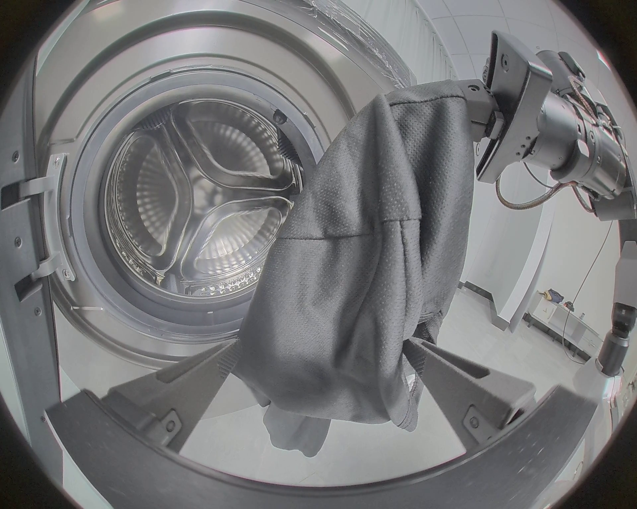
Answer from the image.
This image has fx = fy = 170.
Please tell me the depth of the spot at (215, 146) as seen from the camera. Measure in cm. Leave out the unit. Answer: 34.5
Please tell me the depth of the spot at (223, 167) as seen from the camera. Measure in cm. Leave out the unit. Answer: 36.9
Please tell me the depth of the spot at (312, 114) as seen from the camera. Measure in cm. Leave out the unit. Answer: 18.1
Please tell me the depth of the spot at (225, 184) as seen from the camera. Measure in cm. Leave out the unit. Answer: 38.7
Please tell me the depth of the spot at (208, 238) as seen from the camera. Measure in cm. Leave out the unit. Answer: 42.1
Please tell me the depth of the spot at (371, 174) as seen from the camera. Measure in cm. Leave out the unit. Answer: 9.1
